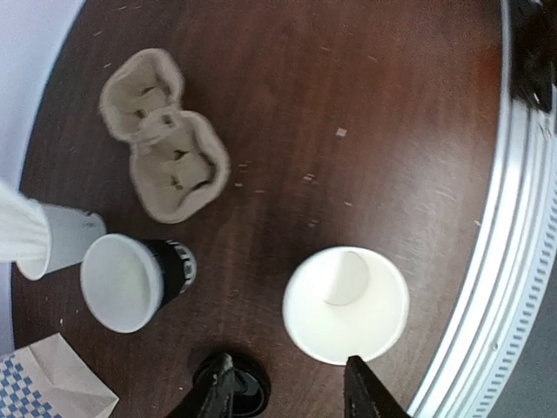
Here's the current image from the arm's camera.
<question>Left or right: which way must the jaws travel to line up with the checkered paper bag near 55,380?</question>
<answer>Left</answer>
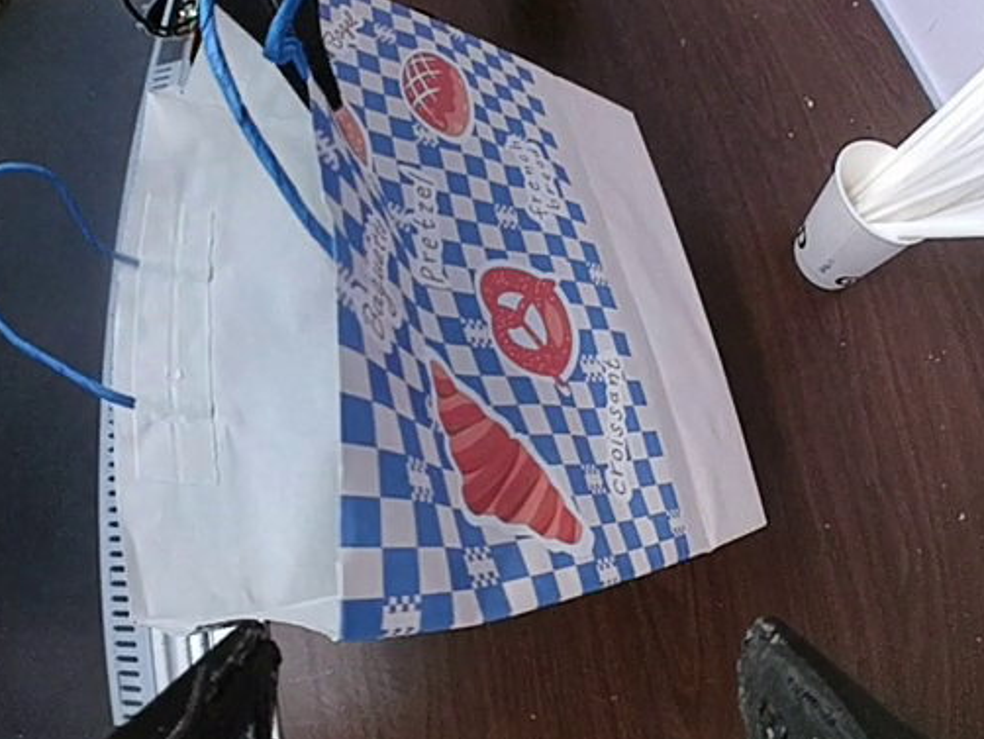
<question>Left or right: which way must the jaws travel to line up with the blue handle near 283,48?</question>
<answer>Left</answer>
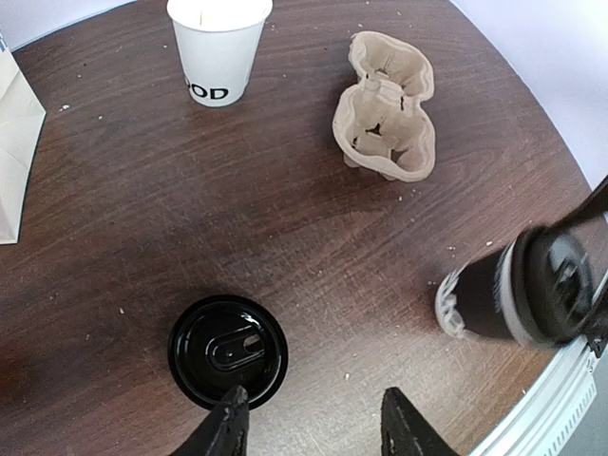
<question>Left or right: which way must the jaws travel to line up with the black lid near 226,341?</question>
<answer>Left</answer>
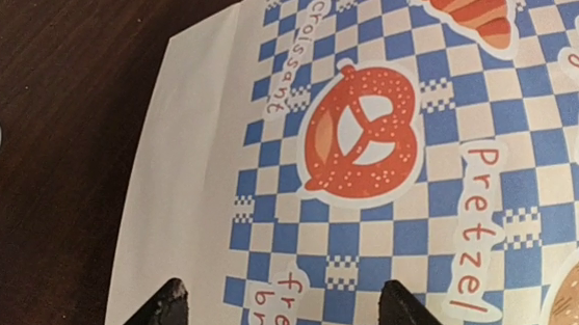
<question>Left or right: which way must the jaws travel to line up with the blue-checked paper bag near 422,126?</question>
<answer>Right</answer>
